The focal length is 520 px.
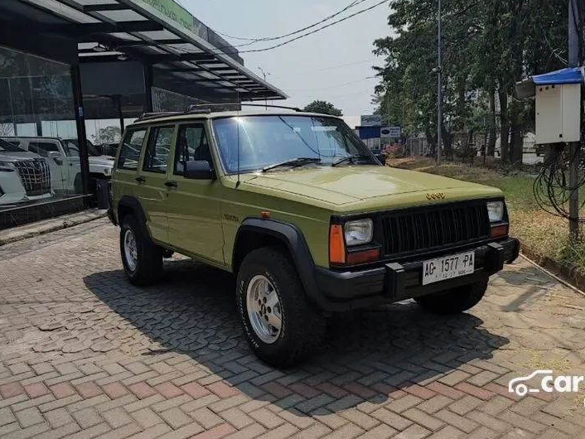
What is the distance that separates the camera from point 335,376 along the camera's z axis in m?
3.60

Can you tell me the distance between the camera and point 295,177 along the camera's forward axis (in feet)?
13.2

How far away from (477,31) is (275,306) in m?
21.8

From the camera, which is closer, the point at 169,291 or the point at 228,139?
the point at 228,139

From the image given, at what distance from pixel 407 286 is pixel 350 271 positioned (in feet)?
1.33

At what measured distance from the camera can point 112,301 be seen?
5.59 metres

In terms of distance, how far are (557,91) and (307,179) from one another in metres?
3.47

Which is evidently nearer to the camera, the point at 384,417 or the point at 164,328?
the point at 384,417

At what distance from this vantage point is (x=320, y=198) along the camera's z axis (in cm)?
341

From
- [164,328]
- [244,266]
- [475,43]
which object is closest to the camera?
[244,266]

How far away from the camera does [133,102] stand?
20771mm

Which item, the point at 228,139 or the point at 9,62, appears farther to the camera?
the point at 9,62

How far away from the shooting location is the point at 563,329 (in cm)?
424

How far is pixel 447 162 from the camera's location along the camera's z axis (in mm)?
27405

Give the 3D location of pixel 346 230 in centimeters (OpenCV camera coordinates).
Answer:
(34, 7, 326)

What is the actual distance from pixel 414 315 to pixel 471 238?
1123 mm

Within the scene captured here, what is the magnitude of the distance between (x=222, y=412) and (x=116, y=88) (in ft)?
55.7

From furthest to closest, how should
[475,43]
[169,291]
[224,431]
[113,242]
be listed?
[475,43] > [113,242] > [169,291] > [224,431]

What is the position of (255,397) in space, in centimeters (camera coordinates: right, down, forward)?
(-23, 114, 336)

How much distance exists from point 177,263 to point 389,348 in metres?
3.90

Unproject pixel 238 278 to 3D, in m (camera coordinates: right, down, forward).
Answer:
(-0.41, 0.45, 4.00)

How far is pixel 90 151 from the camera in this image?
15.5m

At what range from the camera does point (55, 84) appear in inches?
484
